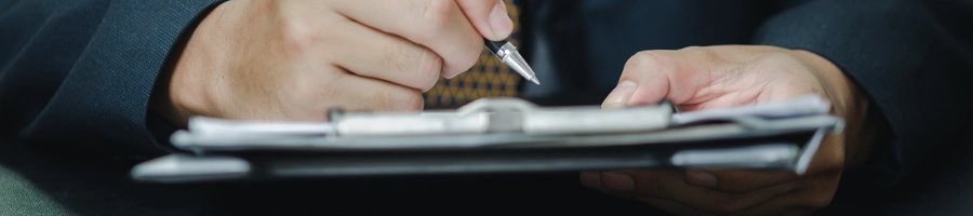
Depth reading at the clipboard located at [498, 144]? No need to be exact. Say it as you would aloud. twenty-six centimetres
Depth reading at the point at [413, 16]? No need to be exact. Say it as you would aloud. thirty-eight centimetres
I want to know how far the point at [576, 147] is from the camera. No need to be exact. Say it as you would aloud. twenty-seven centimetres
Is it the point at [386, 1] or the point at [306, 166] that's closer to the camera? the point at [306, 166]
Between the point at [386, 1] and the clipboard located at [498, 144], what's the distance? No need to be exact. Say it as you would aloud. fourteen centimetres
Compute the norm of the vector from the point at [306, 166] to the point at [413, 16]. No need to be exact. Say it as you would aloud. thirteen centimetres
